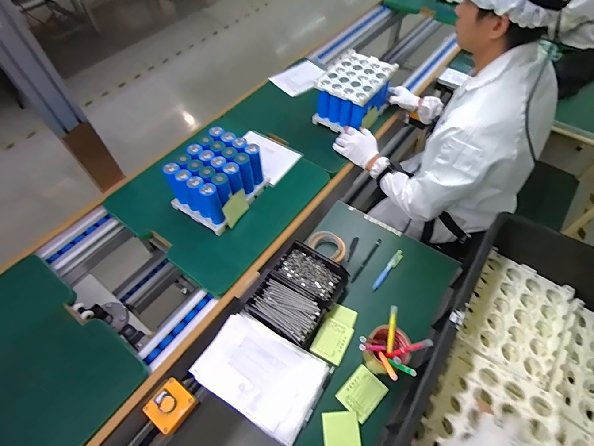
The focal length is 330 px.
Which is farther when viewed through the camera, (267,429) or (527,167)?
(527,167)

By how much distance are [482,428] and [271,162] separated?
0.828 m

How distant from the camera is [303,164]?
1.056 m

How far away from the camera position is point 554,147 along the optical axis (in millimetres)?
2256

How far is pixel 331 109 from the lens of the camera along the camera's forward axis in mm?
1089

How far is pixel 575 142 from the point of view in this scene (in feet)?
7.071

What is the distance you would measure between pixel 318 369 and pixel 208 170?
0.540m

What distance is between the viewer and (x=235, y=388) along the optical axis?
27.09 inches

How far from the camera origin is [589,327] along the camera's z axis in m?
0.674

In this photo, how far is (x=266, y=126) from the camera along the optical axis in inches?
47.91

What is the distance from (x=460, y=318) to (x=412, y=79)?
112.6 centimetres

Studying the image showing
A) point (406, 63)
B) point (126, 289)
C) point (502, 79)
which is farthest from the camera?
point (406, 63)

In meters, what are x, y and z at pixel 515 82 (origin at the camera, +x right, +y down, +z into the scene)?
(0.463, -0.297, 0.691)

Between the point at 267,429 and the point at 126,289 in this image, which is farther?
the point at 126,289

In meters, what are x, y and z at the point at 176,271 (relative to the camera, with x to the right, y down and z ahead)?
(-0.494, 0.201, 1.339)

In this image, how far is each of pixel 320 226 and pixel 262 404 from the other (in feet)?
1.554

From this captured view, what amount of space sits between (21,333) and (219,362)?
1.643 feet

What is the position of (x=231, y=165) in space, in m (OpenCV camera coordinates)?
(-0.168, -0.147, 0.840)

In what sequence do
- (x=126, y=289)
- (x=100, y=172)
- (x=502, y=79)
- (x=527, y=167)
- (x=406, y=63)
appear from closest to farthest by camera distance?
(x=502, y=79) < (x=527, y=167) < (x=100, y=172) < (x=126, y=289) < (x=406, y=63)

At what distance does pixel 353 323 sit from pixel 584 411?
1.504ft

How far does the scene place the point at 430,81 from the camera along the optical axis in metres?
1.332

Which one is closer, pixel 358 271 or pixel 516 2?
pixel 516 2

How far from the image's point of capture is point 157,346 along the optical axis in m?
0.756
